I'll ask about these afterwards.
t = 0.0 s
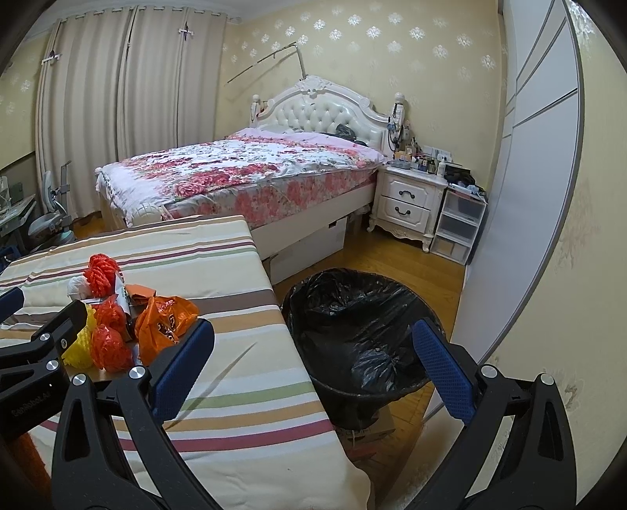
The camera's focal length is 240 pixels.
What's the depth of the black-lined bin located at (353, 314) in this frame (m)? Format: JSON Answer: {"value_m": 0.45}
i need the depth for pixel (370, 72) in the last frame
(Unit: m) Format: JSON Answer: {"value_m": 1.79}
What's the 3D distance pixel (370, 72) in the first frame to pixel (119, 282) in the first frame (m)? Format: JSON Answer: {"value_m": 2.47}
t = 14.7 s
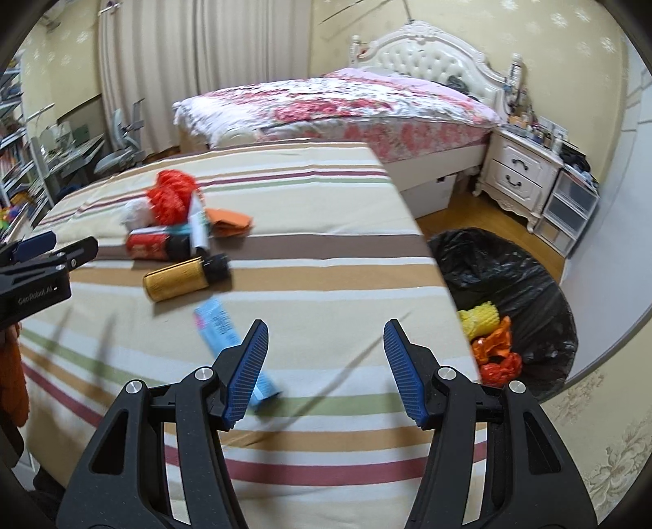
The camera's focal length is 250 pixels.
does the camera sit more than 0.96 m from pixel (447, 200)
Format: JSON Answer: {"value": true}
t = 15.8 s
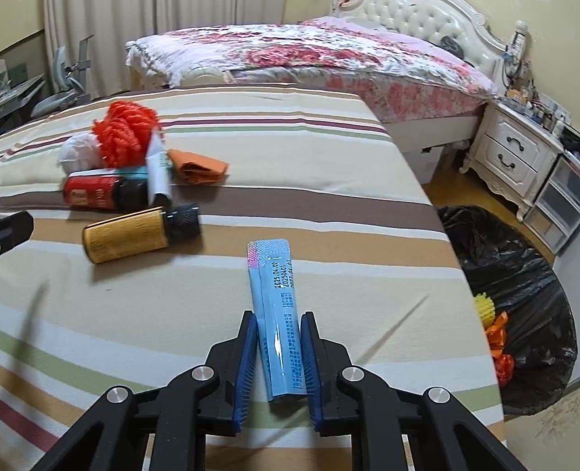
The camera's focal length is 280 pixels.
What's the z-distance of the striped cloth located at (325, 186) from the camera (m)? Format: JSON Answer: {"value_m": 0.20}
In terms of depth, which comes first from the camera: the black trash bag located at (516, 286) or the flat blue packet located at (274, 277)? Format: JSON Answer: {"value": "flat blue packet"}
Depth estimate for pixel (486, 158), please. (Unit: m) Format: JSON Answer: {"value_m": 1.38}
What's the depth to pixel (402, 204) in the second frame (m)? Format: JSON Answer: {"value_m": 0.26}
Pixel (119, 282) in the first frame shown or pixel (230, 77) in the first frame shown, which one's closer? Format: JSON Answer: {"value": "pixel (119, 282) in the first frame shown"}
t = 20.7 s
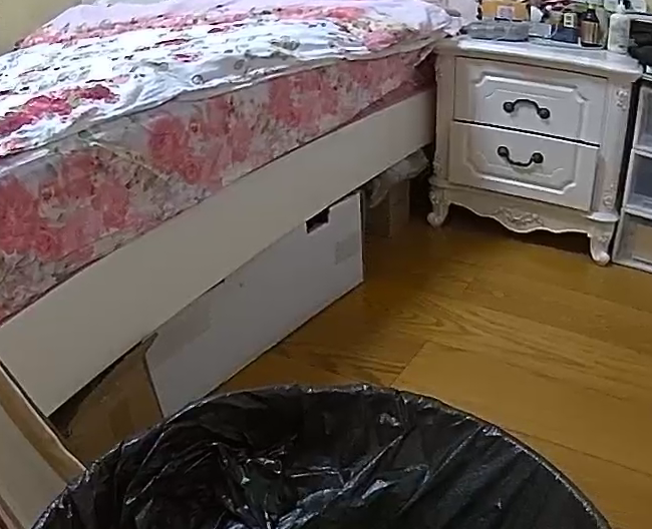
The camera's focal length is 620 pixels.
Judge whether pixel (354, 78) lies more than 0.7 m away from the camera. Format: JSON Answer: {"value": true}
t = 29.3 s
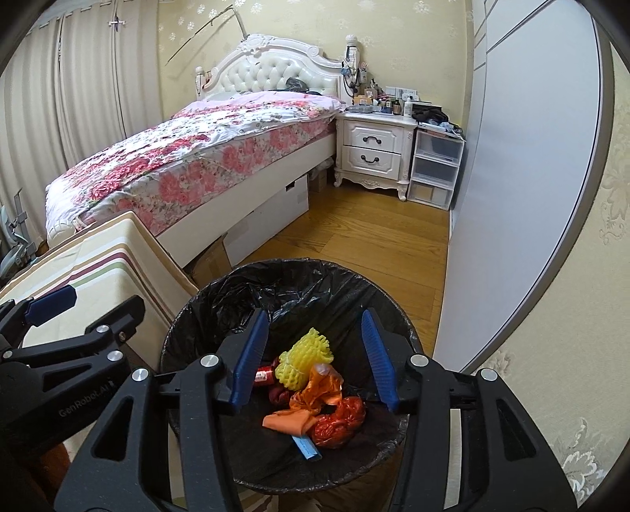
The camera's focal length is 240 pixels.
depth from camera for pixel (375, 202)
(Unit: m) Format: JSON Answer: {"value_m": 1.61}
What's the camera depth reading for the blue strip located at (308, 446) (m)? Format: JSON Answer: {"value_m": 0.20}
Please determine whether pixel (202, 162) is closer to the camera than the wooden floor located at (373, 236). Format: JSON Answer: {"value": true}
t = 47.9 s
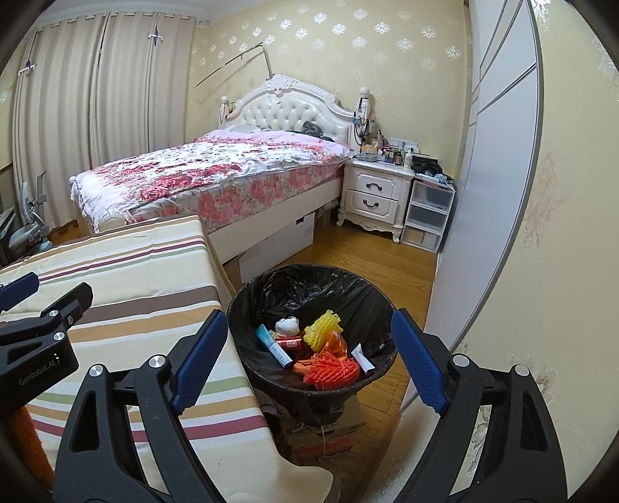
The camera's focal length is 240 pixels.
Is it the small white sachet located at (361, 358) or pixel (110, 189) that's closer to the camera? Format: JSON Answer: {"value": "small white sachet located at (361, 358)"}
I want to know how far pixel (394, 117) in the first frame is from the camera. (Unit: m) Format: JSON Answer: {"value_m": 1.78}
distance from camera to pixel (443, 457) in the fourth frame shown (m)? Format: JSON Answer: {"value_m": 0.29}
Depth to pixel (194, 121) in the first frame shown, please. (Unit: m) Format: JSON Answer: {"value_m": 2.57}
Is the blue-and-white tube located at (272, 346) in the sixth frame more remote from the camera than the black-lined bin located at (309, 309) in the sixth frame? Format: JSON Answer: {"value": false}
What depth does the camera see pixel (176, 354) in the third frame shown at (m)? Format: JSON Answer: {"value_m": 0.11}
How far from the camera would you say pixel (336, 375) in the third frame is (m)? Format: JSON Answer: {"value_m": 0.08}
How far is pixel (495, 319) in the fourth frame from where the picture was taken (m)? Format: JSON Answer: {"value_m": 1.39}
